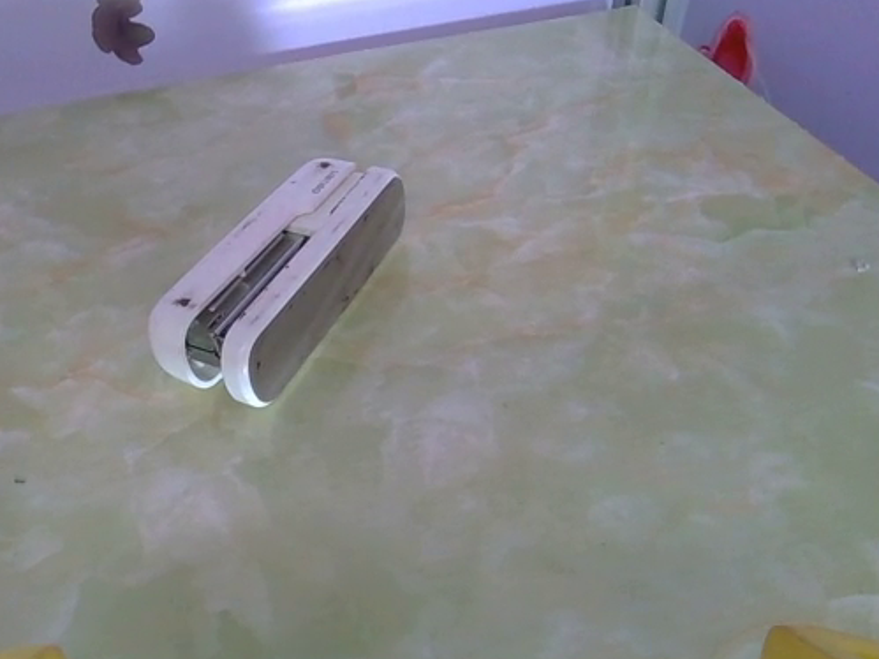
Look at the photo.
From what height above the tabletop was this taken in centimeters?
15.8
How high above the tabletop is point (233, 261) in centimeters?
2.7
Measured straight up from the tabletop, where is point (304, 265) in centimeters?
2.8
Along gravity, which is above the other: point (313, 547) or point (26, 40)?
point (26, 40)
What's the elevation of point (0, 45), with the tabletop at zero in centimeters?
2.0
